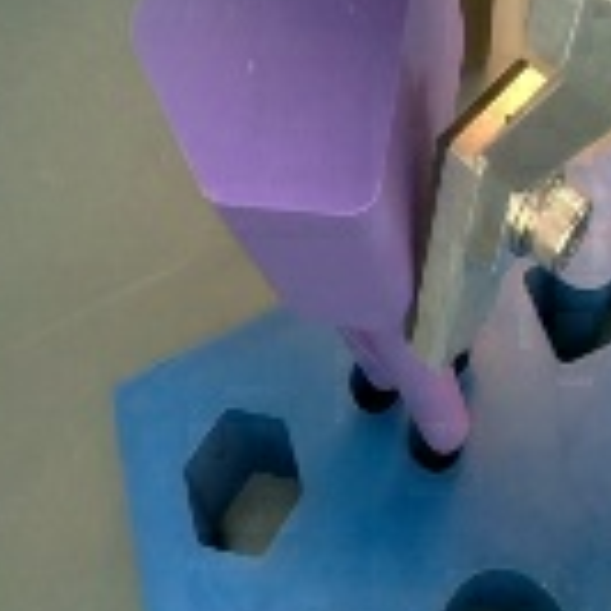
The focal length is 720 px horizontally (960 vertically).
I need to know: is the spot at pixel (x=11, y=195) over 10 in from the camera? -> Yes
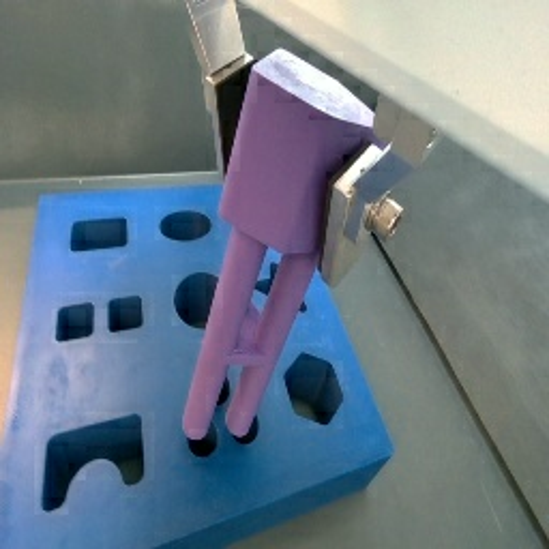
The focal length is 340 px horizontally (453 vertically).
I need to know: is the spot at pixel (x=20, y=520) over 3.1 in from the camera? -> Yes
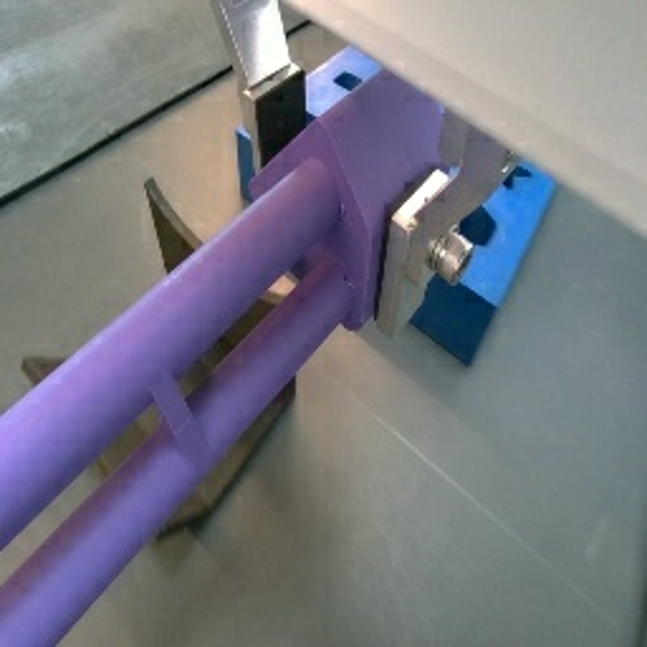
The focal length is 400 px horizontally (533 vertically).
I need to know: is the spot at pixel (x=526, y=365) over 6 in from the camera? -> Yes
